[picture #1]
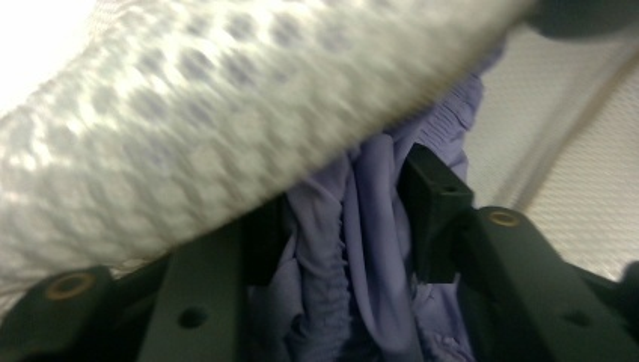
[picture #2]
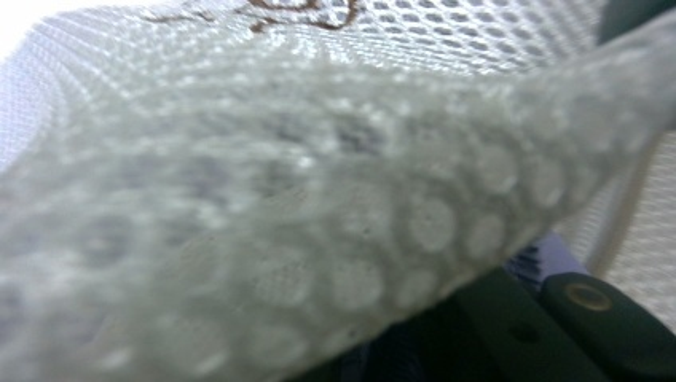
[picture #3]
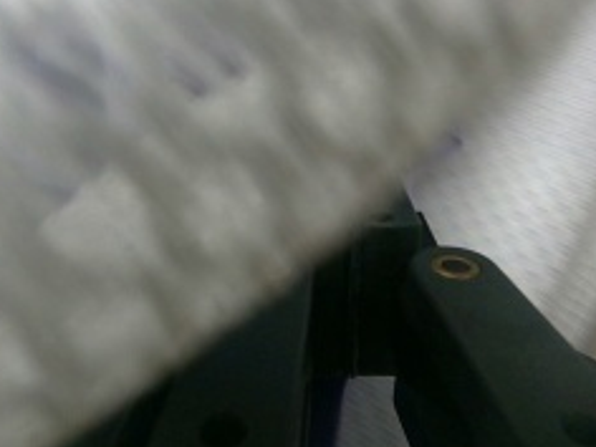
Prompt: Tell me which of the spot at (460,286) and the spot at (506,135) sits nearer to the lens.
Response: the spot at (460,286)

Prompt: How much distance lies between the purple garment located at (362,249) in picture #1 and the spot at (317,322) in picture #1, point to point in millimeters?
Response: roughly 23 mm

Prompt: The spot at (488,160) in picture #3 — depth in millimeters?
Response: roughly 111 mm

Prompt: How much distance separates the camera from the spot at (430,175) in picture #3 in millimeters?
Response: roughly 109 mm

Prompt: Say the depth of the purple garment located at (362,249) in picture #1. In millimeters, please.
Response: roughly 89 mm

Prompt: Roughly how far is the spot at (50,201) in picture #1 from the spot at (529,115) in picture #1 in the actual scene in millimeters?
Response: roughly 195 mm

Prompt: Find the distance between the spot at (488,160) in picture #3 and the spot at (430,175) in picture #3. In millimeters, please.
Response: roughly 13 mm

